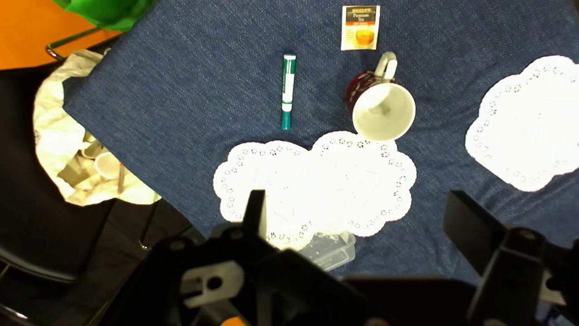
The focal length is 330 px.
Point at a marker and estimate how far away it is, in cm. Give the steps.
Position in the image: (288, 55)
Opposite edges: (287, 129), (289, 53)
Apparent size = √((289 − 287)² + (129 − 53)²) = 76 px
Real size ≈ 13.3 cm
Distance = focal length × real size / apparent size = 330 × 13.3 / 76 = 57.8 cm
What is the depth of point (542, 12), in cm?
52.3
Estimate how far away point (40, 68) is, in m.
0.756
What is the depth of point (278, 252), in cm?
9.8
